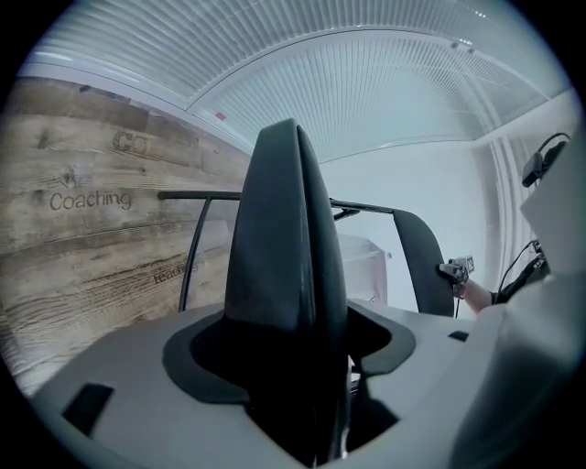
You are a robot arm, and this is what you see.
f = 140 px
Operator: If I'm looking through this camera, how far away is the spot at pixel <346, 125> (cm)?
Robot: 74 cm from the camera.
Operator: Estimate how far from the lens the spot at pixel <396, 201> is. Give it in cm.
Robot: It's 129 cm away.
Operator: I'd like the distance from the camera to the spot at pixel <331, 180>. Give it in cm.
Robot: Close to 148 cm.
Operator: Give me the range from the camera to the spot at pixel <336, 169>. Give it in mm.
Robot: Somewhere near 1421 mm.
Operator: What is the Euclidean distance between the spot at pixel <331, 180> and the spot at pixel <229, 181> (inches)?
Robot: I'd say 47 in.
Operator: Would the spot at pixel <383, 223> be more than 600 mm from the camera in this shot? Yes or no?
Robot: Yes
